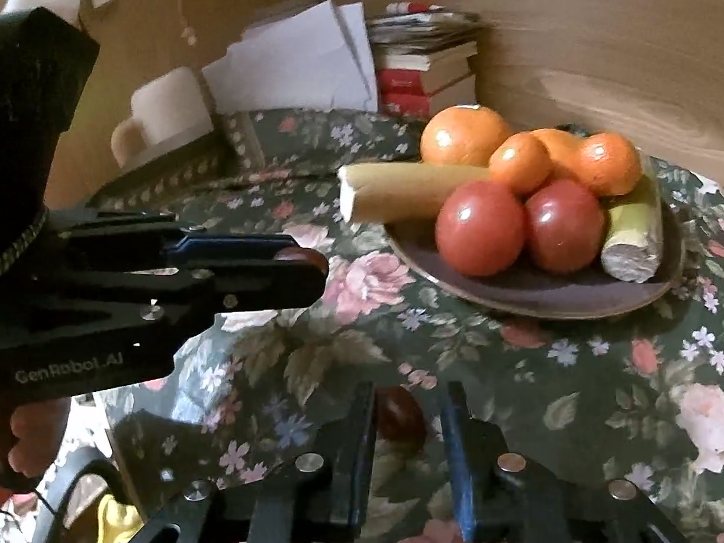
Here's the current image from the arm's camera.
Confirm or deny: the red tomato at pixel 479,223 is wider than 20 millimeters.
Yes
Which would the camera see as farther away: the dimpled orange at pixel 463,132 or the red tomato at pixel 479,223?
The dimpled orange
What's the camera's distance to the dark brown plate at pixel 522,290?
17.7 centimeters
